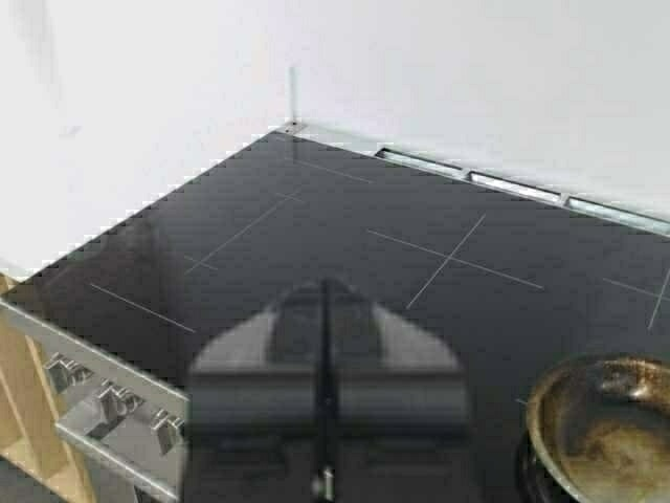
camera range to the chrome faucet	no chrome faucet visible
